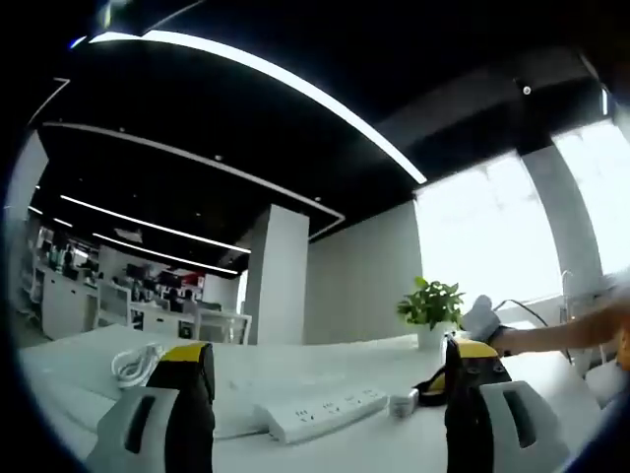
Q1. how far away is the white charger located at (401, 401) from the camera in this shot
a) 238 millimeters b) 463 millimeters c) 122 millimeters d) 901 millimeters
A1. a

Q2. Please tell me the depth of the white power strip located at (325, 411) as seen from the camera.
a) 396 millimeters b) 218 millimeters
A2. b

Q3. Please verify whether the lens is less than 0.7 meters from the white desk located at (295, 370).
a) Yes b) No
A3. a

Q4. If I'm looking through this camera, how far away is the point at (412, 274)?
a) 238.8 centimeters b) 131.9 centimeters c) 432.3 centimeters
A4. a

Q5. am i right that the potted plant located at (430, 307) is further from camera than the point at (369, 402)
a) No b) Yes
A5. b

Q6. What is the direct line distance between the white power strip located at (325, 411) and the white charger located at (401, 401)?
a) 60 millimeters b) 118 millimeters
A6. b

